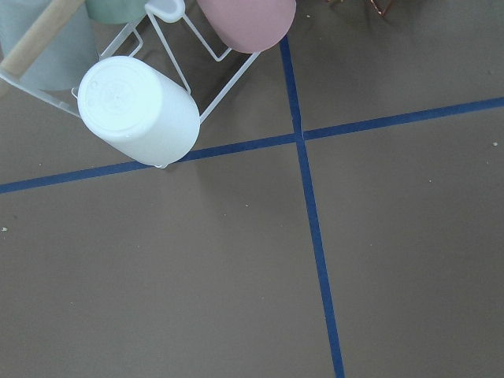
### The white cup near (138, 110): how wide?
About 6.1 centimeters

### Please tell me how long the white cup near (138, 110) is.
About 10.1 centimeters

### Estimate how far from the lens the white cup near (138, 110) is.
About 23.8 centimeters

